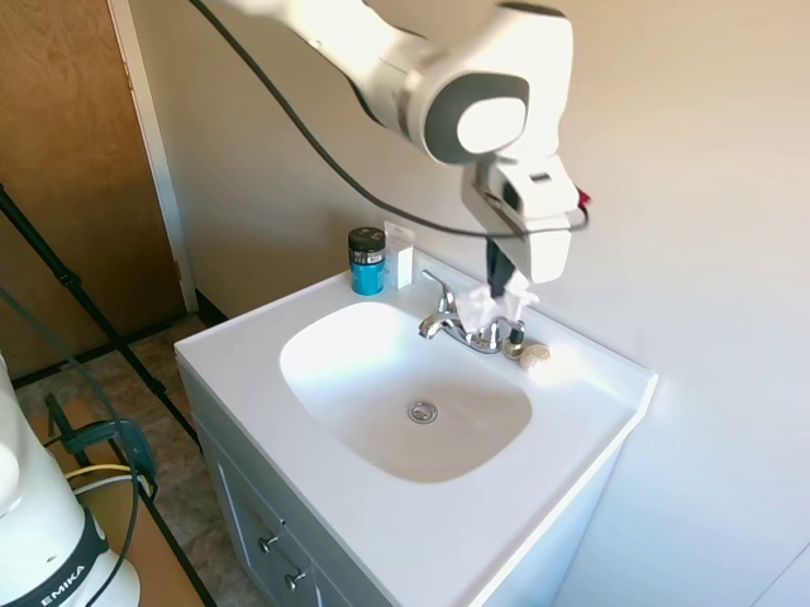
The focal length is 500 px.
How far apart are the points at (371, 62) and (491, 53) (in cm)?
12.3
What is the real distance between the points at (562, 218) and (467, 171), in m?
0.17
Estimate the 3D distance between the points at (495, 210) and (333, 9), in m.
0.27
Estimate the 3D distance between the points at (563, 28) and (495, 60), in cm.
7.5
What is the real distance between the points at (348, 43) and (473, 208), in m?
0.26
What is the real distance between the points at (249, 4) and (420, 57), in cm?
16.6
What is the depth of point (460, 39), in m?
0.44
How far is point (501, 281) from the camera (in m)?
0.65
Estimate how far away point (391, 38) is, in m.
0.48
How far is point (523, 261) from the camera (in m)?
0.54
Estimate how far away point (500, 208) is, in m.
0.57
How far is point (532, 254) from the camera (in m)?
0.52
